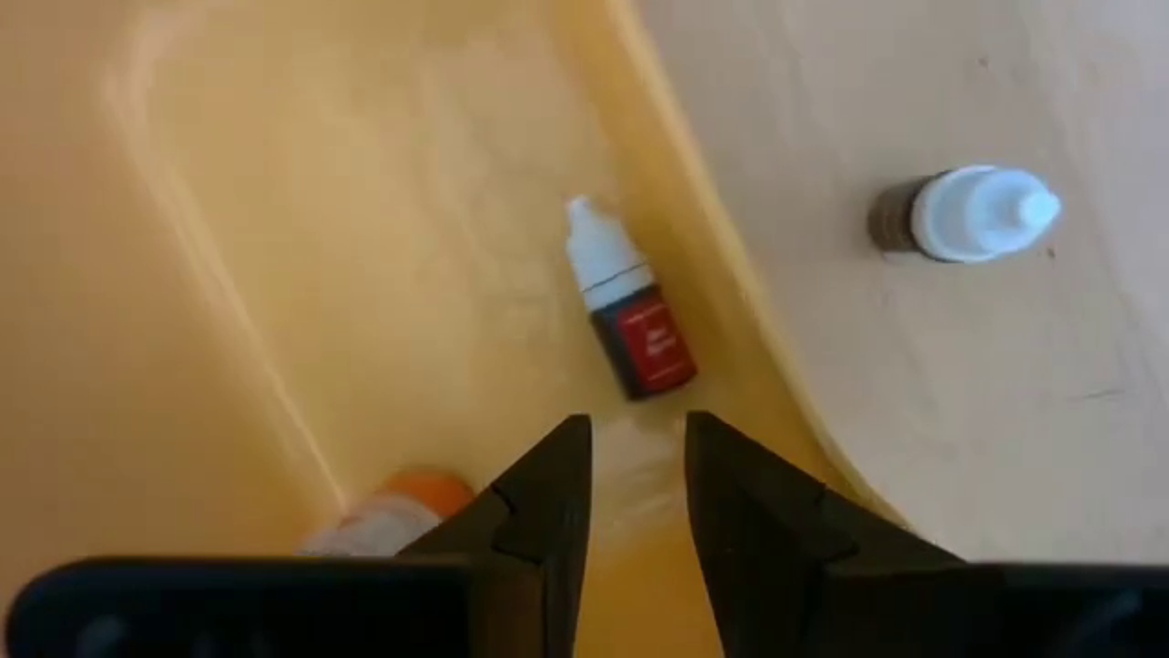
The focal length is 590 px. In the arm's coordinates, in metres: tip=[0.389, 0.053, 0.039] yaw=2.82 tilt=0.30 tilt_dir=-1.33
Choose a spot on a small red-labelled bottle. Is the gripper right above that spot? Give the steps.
Small red-labelled bottle: at (627, 324)
Spot straight below the gripper: (654, 403)
Offset right in the image ≈ -0.006 m
Offset up in the image ≈ 0.018 m
Image right, in the arm's axes = (cos(yaw), sin(yaw)) = (cos(2.82), sin(2.82)) = (-0.949, 0.316)
Image up, in the arm's axes = (-sin(yaw), cos(yaw)) = (-0.316, -0.949)
Move = offset right × image right + offset up × image up = -0.006 × (-0.949, 0.316) + 0.018 × (-0.316, -0.949) = (0.000, -0.019) m
Goal = tip + move = (0.389, 0.053) + (0.000, -0.019) = (0.389, 0.034) m
Distance to move = √(0.000² + (-0.019)²) = 0.019 m
Lined up (within 0.02 m)? 0.019 < 0.02, so yes
